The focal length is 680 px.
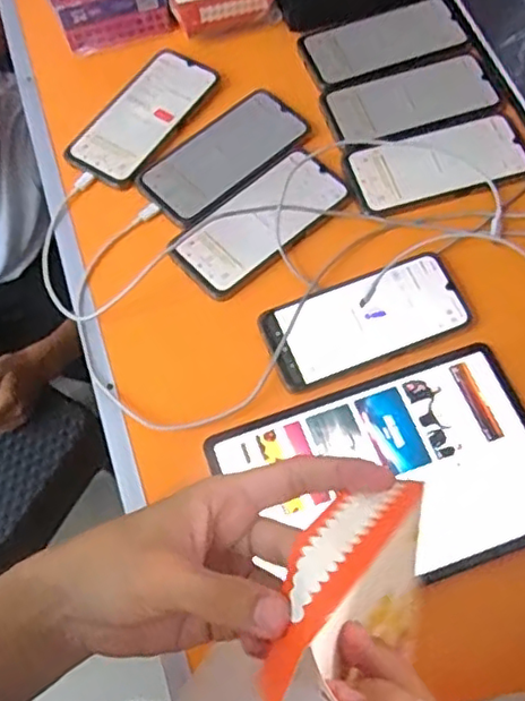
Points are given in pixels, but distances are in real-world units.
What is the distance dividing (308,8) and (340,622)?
650 millimetres

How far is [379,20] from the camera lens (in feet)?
2.40

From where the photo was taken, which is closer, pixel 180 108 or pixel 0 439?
pixel 180 108

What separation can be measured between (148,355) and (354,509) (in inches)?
13.07

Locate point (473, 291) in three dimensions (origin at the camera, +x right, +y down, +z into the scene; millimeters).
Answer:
(180, -50, 584)

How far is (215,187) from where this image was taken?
0.66 m

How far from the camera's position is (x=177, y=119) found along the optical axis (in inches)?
27.18

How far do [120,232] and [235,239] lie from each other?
0.382ft

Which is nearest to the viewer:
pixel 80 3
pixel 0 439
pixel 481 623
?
pixel 481 623

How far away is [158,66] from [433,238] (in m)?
0.34

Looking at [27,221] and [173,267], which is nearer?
[173,267]

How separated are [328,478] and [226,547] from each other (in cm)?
5.6

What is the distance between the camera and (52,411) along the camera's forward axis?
3.116ft

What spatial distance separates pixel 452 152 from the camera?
65.3 centimetres

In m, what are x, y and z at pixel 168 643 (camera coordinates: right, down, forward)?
(-0.045, 0.139, 0.315)

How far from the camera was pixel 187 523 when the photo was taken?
29.9cm

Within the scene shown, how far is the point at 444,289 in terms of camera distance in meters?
0.59

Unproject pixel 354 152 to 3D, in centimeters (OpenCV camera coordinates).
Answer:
(8.8, -18.9, 66.0)

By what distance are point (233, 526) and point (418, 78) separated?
55.4cm

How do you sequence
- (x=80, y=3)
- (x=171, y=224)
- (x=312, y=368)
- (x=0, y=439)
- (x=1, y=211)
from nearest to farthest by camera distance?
(x=312, y=368), (x=171, y=224), (x=80, y=3), (x=0, y=439), (x=1, y=211)

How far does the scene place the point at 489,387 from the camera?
55.1cm

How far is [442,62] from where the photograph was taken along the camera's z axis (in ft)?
2.31

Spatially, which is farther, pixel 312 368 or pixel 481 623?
pixel 312 368
